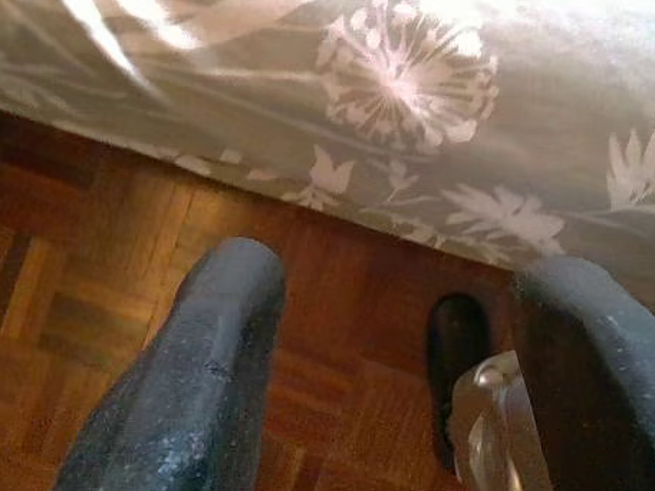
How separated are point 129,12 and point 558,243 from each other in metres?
0.26

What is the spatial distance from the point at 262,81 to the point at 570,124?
0.485ft

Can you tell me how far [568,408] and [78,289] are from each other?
0.76 m

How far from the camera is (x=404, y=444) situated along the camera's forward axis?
2.306 ft

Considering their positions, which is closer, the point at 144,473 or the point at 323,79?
the point at 144,473

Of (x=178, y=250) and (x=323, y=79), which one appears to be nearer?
(x=323, y=79)

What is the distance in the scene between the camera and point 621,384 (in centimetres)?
6.5

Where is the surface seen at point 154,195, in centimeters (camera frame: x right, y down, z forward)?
(-22.0, -6.3, 74.9)

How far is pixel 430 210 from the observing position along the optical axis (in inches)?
14.00

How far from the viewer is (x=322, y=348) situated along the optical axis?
71.5 cm

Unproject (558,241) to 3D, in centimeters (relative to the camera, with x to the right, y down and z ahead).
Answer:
(13.6, -0.2, 33.7)

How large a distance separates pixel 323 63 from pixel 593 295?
8.64 inches

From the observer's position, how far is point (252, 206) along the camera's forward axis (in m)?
0.73

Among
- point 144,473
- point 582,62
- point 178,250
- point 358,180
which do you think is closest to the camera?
point 144,473

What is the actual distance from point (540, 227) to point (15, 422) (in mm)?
712

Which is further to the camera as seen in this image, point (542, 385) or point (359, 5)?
point (359, 5)

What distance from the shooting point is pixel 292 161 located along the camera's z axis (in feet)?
1.13

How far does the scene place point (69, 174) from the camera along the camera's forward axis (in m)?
0.76

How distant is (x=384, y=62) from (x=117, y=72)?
13.9 centimetres

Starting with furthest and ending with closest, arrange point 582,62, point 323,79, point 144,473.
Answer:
point 323,79
point 582,62
point 144,473

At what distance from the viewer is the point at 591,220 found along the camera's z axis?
294mm

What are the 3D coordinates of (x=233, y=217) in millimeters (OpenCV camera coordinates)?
(-118, -35, 736)

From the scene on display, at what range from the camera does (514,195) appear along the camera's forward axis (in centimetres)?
30.1
